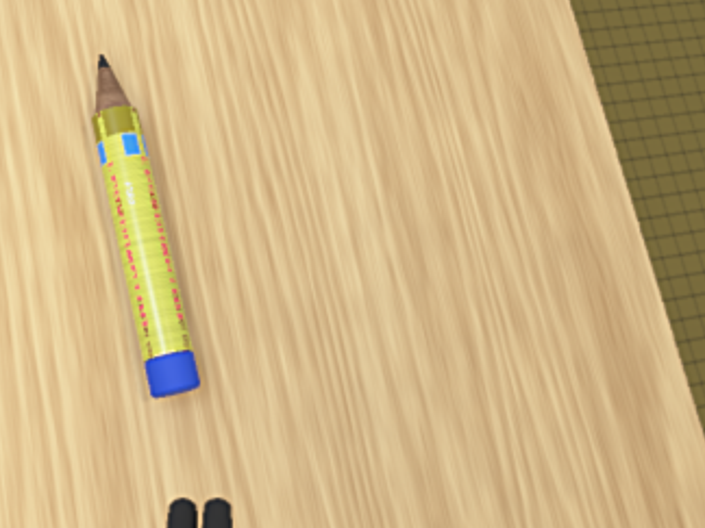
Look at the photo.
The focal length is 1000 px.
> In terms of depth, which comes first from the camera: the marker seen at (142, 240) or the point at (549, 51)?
The marker seen at (142, 240)
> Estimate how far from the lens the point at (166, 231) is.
39.1 cm
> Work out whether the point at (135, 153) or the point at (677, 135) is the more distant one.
The point at (677, 135)
